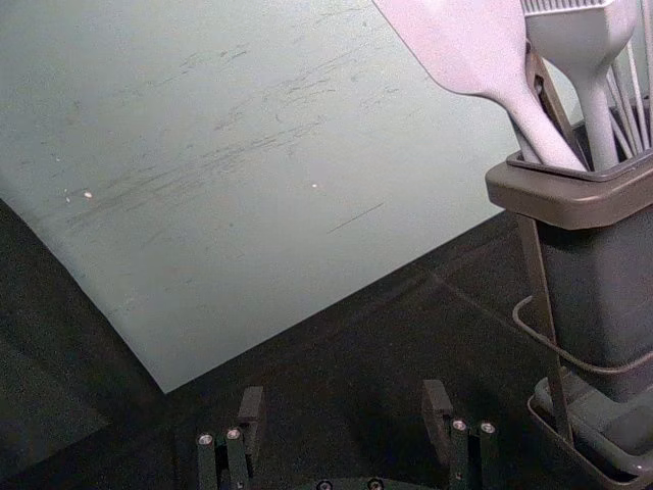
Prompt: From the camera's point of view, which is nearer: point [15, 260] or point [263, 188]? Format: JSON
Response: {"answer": "point [15, 260]"}

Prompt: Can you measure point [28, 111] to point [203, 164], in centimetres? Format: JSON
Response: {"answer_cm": 23.4}

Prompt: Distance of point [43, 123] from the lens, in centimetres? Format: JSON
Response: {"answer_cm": 54.1}

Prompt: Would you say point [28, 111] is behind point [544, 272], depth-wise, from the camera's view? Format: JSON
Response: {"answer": true}

